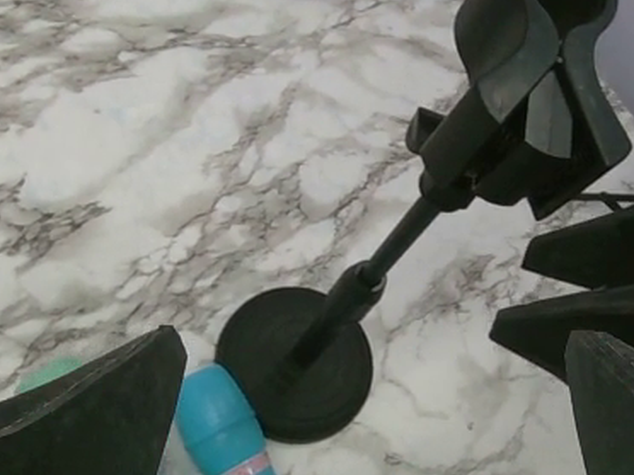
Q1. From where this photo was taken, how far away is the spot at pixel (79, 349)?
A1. The camera is 43.4 cm from the spot at pixel (79, 349).

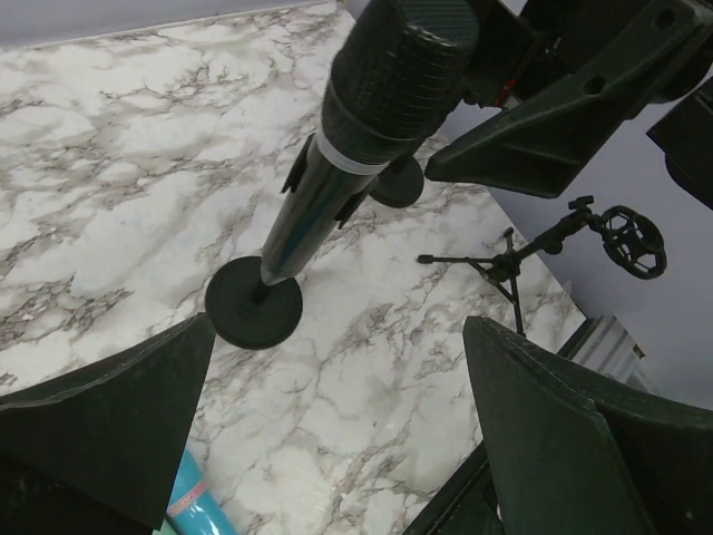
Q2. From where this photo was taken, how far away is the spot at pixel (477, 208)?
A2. The camera is 71.4 cm from the spot at pixel (477, 208).

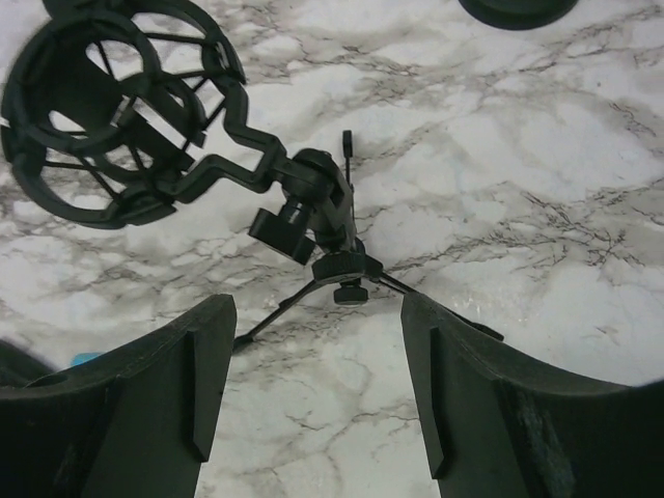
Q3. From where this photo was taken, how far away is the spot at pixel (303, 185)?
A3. The camera is 12.8 cm from the spot at pixel (303, 185).

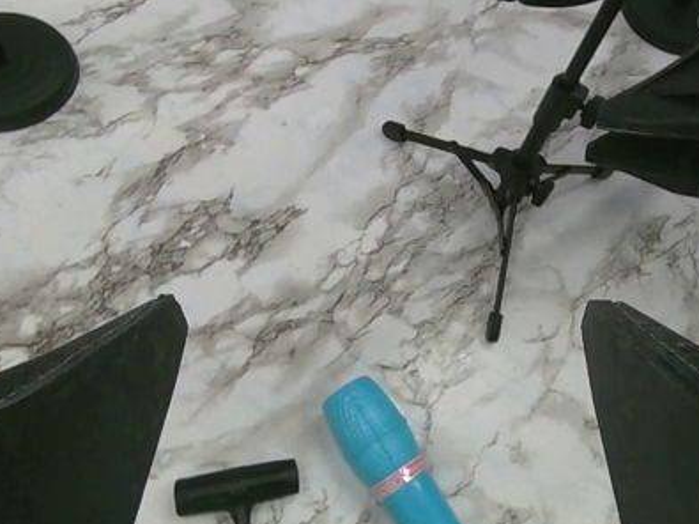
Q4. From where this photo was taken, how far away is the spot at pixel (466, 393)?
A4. The camera is 48.3 cm from the spot at pixel (466, 393).

